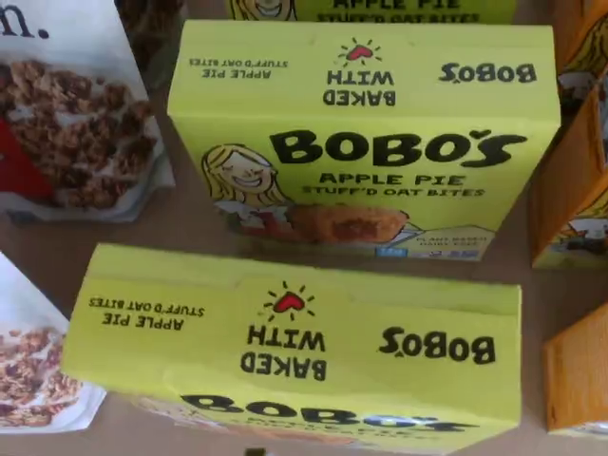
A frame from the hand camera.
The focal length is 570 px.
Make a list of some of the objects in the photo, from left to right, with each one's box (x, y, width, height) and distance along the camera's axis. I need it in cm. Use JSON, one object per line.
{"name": "granola bag", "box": [0, 0, 174, 221], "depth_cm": 30.4}
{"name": "granola bag", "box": [0, 253, 105, 181], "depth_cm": 28.2}
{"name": "granola bag", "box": [115, 0, 71, 90], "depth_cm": 38.9}
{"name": "green snack box", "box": [168, 21, 392, 239], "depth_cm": 23.6}
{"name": "orange snack box", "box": [529, 78, 79, 190], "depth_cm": 29.4}
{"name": "orange snack box", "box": [543, 304, 65, 135], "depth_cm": 28.3}
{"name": "orange snack box", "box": [553, 0, 55, 114], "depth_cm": 29.4}

